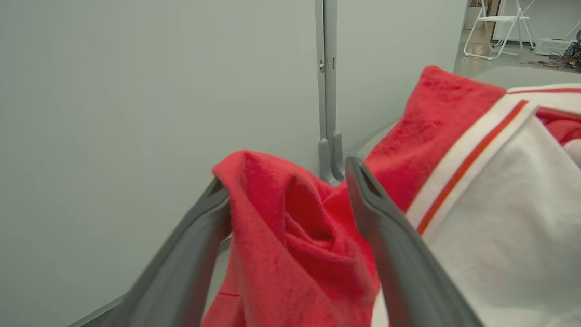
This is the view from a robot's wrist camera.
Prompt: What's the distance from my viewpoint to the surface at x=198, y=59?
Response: 512 millimeters

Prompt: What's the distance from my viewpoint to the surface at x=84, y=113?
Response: 422 millimeters

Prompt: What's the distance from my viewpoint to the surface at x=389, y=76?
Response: 977 millimeters

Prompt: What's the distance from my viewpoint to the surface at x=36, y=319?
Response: 488 millimeters

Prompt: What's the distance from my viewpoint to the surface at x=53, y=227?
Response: 453 millimeters

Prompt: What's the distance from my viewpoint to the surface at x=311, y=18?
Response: 660 millimeters

